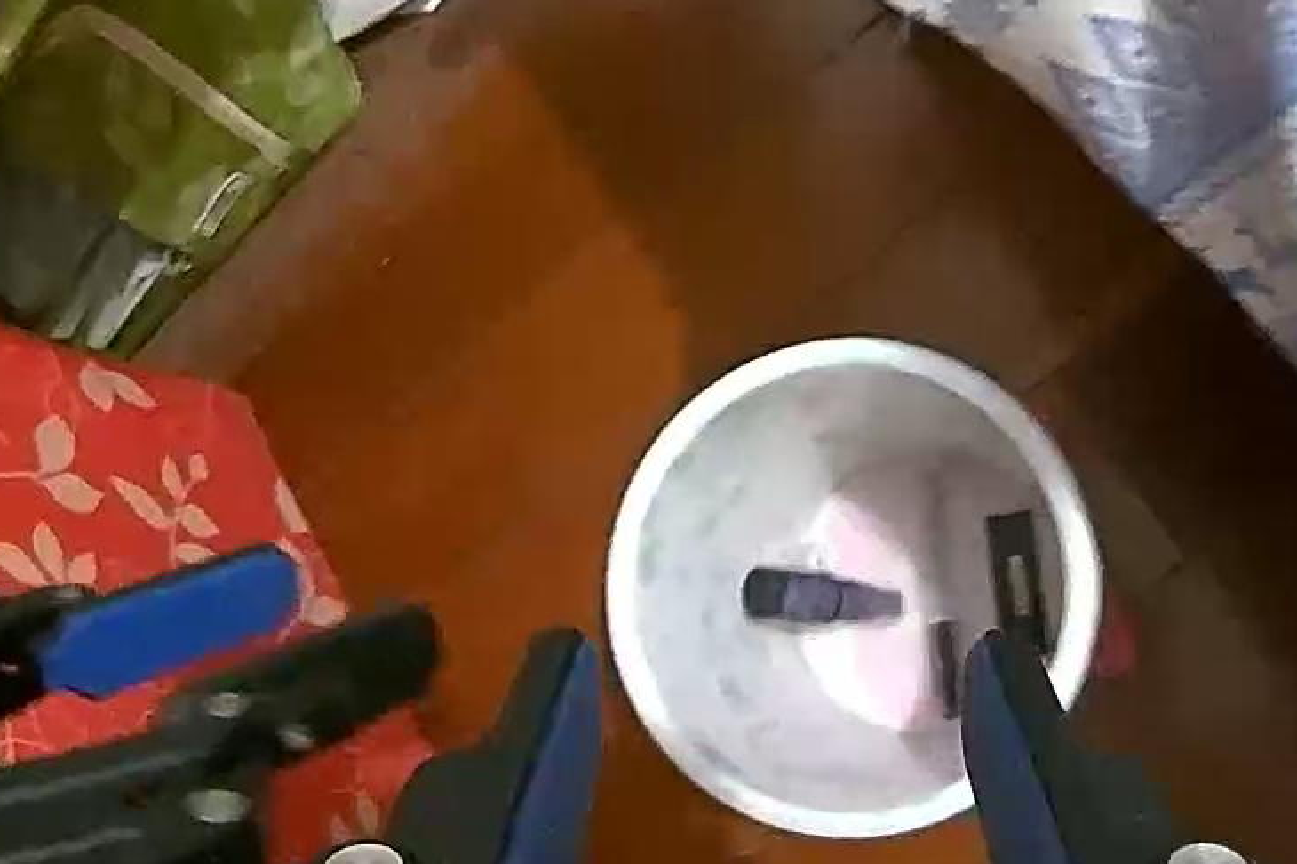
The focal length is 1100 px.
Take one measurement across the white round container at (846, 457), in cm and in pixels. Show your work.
Actual size: about 18.6 cm
Edges: (673, 760), (1024, 409)
Apparent size = sqrt((1024 - 673)^2 + (760 - 409)^2) = 496 px
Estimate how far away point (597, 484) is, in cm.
65.3
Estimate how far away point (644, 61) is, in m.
0.70
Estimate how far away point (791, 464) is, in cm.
51.5
